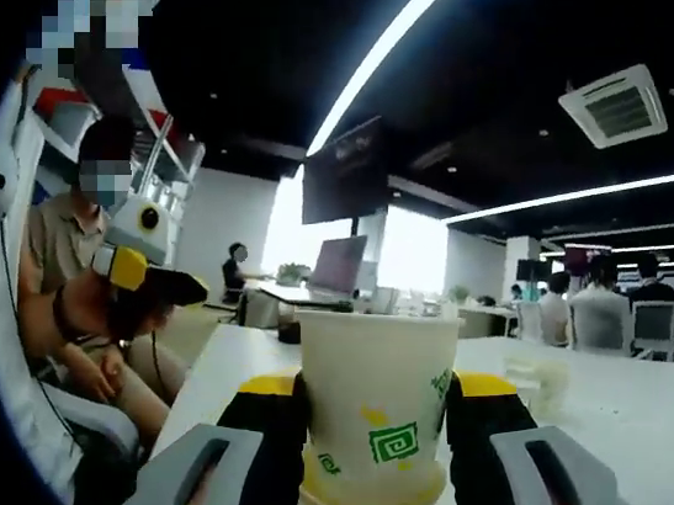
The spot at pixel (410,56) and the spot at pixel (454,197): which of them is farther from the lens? the spot at pixel (454,197)
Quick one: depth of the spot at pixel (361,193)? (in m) 0.95m
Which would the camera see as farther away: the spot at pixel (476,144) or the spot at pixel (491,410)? the spot at pixel (476,144)
